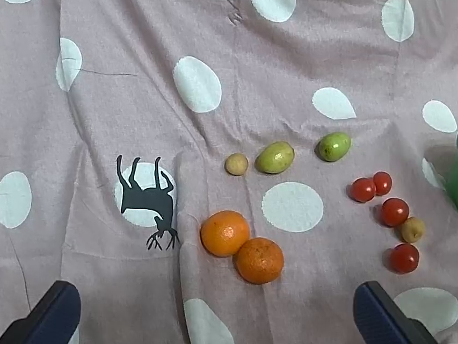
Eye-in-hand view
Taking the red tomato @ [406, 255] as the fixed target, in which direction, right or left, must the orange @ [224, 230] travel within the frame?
Right
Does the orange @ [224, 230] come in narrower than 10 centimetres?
Yes
